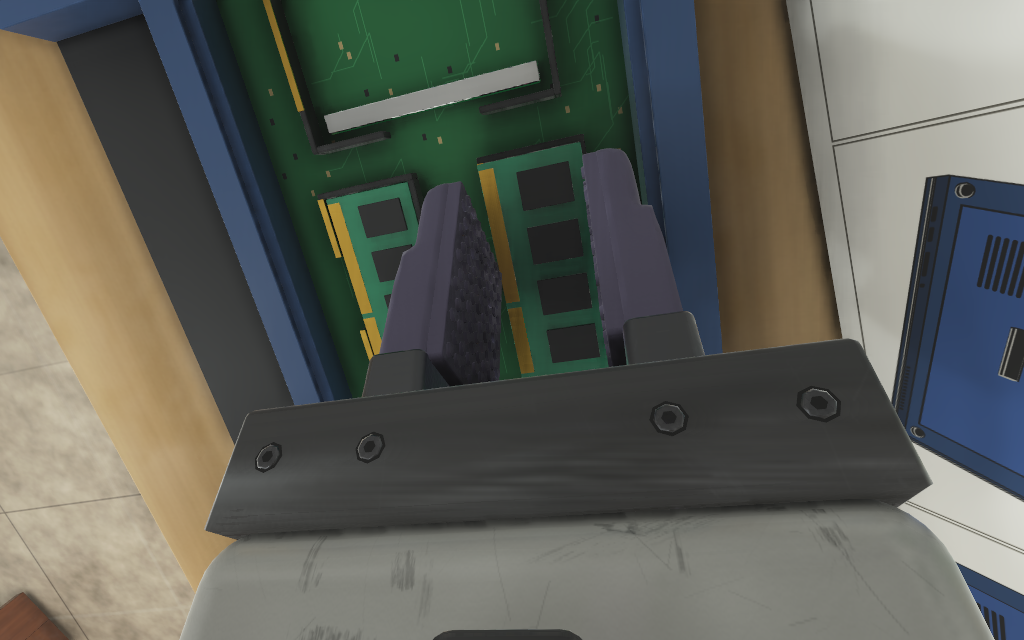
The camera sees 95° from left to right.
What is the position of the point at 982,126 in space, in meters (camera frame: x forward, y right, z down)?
(0.113, 0.114, -0.047)

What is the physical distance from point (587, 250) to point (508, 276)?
0.025 m

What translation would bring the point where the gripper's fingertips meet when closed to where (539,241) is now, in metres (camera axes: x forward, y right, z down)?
(0.009, 0.001, 0.003)

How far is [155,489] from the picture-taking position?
23.7 centimetres

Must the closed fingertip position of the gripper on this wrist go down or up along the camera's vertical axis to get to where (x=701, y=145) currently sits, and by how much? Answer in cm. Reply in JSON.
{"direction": "up", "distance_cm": 2.3}

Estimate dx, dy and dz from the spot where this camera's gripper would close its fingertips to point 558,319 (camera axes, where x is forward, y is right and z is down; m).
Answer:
(0.016, 0.008, 0.026)

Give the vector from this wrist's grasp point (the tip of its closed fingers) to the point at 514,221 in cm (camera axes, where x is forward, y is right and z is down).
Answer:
(1.0, -0.6, -0.3)

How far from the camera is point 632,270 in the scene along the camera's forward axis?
85 mm

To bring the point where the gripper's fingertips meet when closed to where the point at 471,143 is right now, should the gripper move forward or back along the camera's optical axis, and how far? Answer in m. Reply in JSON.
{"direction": "forward", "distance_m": 0.026}

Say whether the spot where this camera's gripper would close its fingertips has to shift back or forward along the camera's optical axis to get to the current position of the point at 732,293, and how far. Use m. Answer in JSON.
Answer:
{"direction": "forward", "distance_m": 0.045}

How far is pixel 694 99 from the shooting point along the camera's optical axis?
0.428 feet

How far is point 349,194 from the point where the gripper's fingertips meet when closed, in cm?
7.6

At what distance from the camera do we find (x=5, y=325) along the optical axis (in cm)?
119.4

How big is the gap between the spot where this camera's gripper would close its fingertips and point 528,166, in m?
0.018

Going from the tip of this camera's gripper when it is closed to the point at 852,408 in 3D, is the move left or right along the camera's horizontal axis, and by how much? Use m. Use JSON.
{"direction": "right", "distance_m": 0.034}

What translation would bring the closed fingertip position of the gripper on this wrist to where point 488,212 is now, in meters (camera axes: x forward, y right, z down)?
(0.010, -0.014, -0.005)

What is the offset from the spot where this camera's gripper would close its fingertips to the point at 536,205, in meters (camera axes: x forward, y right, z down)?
(0.006, 0.000, -0.006)

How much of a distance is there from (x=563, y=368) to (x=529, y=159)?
6.4 cm

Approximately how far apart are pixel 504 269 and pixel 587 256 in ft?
0.083

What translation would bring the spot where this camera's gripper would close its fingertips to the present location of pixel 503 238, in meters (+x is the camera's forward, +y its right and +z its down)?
(0.011, -0.009, 0.002)
